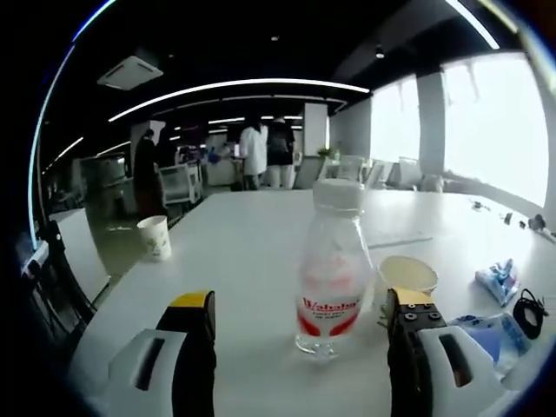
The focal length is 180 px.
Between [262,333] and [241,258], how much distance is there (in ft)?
0.59

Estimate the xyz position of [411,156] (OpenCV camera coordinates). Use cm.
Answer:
(210.2, -104.8, 276.2)

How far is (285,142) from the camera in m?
2.42

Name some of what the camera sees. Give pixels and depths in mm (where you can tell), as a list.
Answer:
- blue-and-white wrapper (499, 280)
- clear bottle (333, 265)
- blue disc (495, 334)
- coiled black cable (527, 308)
- pale bowl (408, 275): 172 mm
- white bench (252, 261): 335 mm

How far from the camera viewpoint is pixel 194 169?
9.255 ft

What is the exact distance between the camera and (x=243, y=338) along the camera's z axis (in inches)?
6.82

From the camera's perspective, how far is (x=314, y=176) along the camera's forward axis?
1444mm

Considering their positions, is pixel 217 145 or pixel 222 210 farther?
pixel 217 145

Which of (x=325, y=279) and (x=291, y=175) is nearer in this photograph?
(x=325, y=279)

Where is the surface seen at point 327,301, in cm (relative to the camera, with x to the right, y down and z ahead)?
(2.0, 5.5, 10.7)

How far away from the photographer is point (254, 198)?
781mm

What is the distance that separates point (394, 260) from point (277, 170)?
253.7cm

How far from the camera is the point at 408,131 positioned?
8.858 feet

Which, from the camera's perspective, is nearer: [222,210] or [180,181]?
[222,210]

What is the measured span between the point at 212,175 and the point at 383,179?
4058 millimetres

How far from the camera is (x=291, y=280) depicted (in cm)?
28.4

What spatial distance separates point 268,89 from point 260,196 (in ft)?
15.12

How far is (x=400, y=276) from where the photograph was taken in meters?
0.17
